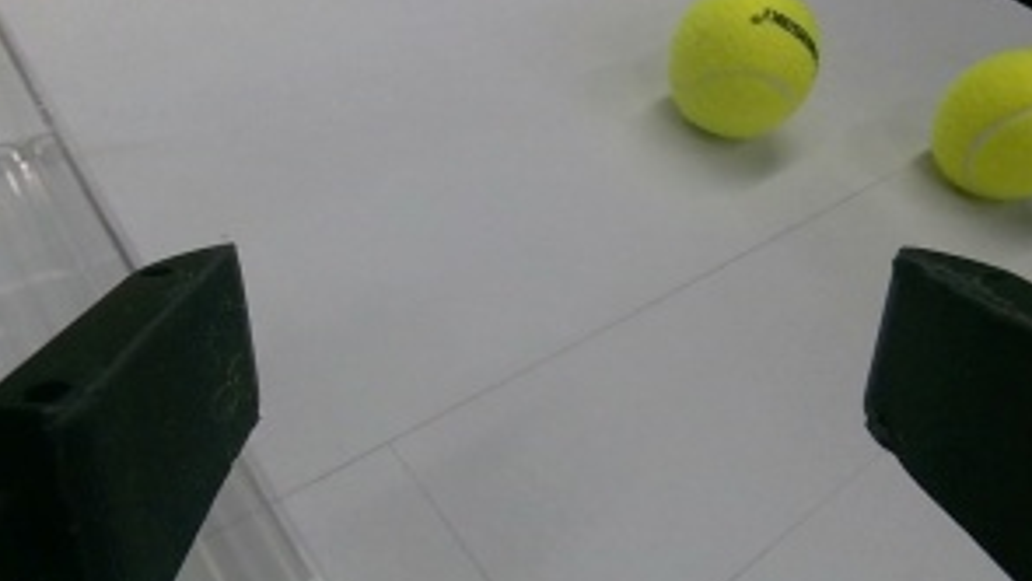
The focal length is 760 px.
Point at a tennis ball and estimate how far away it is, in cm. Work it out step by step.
Pixel: (1023, 113)
Endpoints: (1018, 50), (1018, 197)
Size in pixels = 197 − 50 = 147 px
Real size ≈ 6.4 cm
Depth = focal length × real size / size in pixels = 760 × 6.4 / 147 = 33.1 cm
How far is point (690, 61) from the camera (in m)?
0.328
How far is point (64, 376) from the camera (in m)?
0.068
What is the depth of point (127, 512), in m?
0.072
